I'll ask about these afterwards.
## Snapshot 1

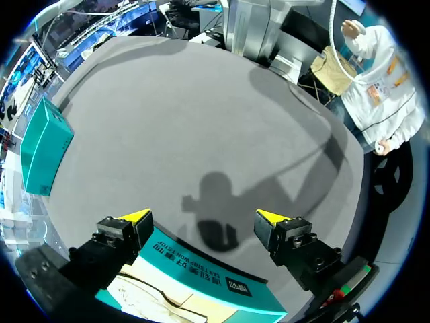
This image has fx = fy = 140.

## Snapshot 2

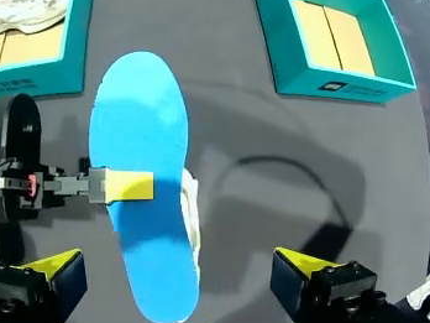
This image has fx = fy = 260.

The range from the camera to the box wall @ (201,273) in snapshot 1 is 19.1 cm.
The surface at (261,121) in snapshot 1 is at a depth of 35.7 cm.
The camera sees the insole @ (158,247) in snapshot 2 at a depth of 20.4 cm.
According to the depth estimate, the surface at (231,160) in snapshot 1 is 32.8 cm from the camera.
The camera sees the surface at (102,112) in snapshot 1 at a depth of 36.1 cm.
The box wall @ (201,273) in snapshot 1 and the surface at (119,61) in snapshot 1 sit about 81.8 cm from each other.
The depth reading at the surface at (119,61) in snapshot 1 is 43.7 cm.
